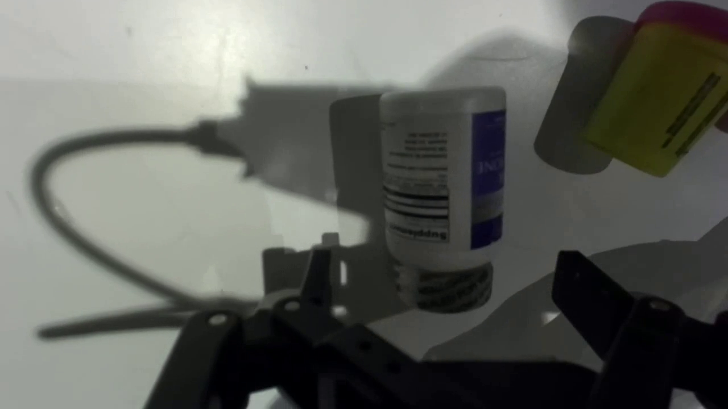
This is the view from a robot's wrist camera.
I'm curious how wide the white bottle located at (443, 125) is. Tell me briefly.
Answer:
4.5 cm
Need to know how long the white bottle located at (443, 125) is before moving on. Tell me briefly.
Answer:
Looks like 6.6 cm.
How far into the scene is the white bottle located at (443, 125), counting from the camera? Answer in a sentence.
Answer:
The white bottle located at (443, 125) sits about 14.1 cm away.
